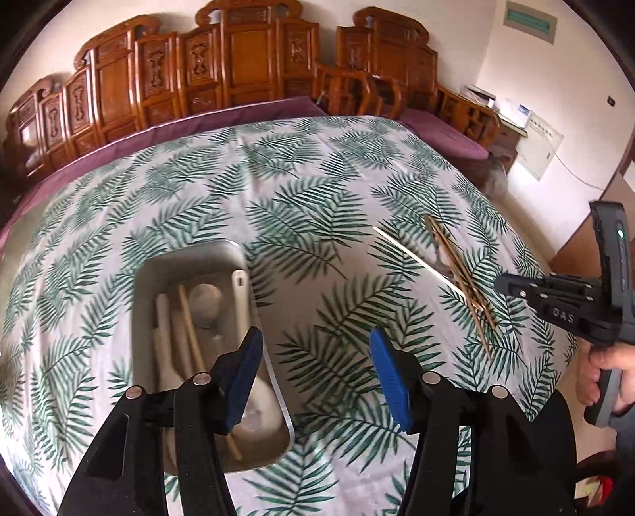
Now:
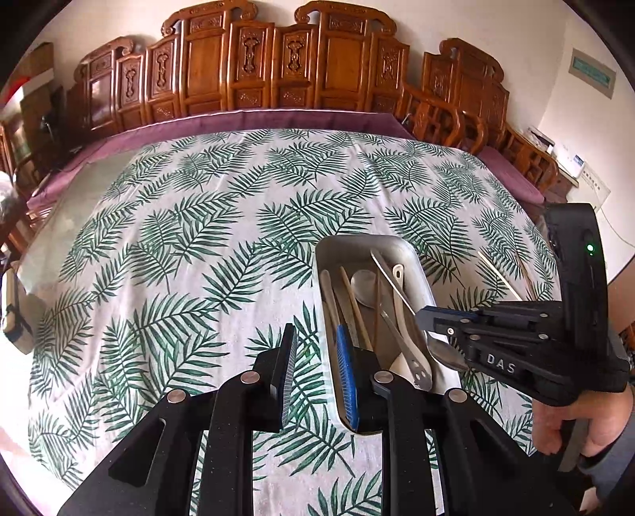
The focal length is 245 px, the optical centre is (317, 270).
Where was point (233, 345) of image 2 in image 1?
[99, 378]
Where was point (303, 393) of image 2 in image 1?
hidden
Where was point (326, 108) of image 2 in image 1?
[237, 105]
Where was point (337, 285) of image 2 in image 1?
[175, 306]
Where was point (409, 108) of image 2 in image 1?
[323, 86]
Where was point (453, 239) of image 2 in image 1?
[337, 219]
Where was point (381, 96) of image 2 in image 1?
[293, 80]
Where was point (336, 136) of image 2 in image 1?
[220, 134]
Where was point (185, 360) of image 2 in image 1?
[74, 395]
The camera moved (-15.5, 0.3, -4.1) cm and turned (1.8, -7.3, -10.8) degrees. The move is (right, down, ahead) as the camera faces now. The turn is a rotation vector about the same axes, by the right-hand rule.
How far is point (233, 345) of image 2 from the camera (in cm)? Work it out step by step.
Match in image 1: (99, 378)
Lens distortion: too large to triangulate
Depth by eye ≈ 24.3 cm
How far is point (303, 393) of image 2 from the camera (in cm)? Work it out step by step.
Match in image 1: hidden, so can't triangulate
Depth by eye ≈ 22.1 cm
